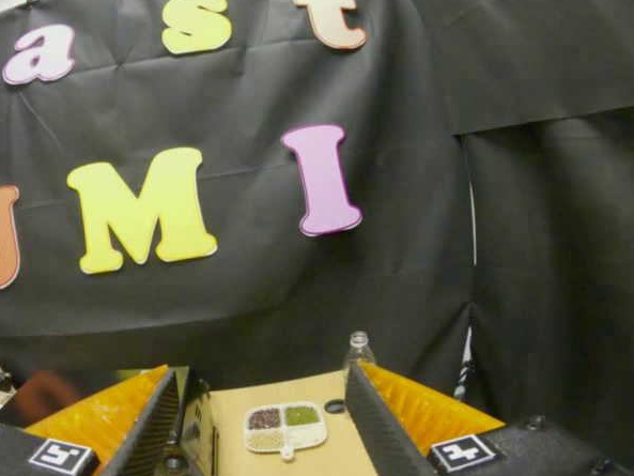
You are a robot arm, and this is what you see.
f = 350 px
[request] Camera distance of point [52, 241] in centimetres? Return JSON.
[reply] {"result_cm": 65.6}
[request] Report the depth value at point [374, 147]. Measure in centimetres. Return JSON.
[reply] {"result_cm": 90.2}
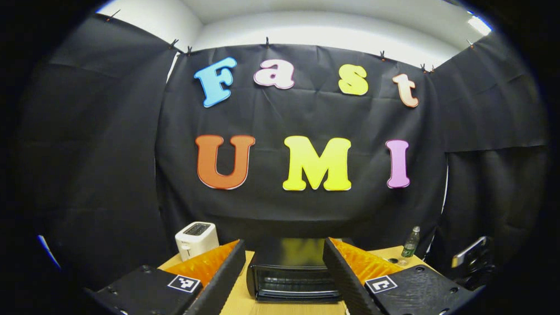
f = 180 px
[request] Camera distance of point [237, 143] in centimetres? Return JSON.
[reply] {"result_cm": 80.1}
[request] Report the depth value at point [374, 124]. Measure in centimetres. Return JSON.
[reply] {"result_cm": 79.9}
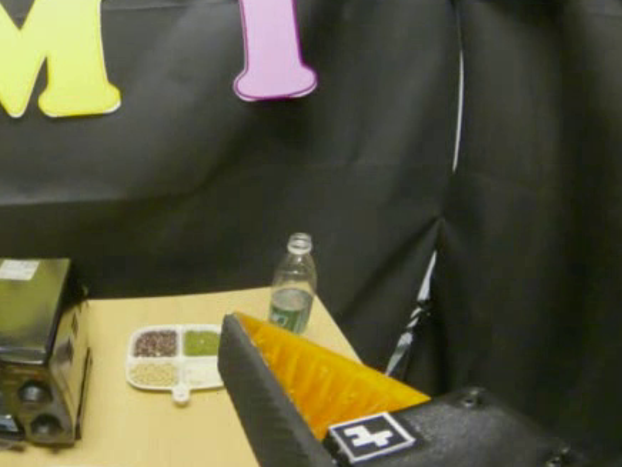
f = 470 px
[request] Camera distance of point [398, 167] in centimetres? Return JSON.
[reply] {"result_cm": 99.3}
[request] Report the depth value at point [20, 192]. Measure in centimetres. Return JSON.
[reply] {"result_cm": 67.9}
